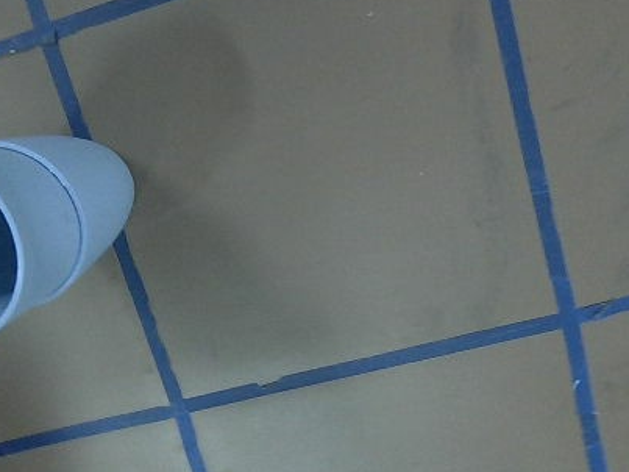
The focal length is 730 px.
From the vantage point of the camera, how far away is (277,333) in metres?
0.441

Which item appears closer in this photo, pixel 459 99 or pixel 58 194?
pixel 58 194

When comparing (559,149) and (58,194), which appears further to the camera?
(559,149)

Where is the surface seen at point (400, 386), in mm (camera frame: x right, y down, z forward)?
(52, 92, 440)

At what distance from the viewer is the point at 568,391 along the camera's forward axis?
16.91 inches

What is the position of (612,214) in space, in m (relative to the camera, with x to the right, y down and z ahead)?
(0.164, -0.012, 0.402)

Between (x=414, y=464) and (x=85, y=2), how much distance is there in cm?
33.6

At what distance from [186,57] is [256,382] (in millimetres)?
198

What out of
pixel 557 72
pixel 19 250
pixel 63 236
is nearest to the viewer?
pixel 19 250

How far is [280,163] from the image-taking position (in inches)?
16.37

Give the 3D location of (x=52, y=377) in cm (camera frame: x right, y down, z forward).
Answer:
(-16.9, 9.1, 46.4)

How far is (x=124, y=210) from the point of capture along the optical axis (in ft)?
1.322

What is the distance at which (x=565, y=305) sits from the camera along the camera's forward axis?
0.417 meters

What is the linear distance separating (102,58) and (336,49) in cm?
13.2

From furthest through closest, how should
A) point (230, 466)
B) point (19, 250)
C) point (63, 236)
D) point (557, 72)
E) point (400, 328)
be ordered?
point (230, 466) > point (400, 328) > point (557, 72) > point (63, 236) > point (19, 250)

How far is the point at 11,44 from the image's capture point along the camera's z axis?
16.40 inches

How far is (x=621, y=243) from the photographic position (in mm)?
406

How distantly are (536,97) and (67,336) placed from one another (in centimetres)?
31.4

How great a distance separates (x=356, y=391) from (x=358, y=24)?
8.46 inches

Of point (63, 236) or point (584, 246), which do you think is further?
point (584, 246)

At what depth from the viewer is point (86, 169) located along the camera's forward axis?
1.174ft

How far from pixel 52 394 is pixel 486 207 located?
0.298 metres

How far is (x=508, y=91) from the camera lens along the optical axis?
15.47 inches
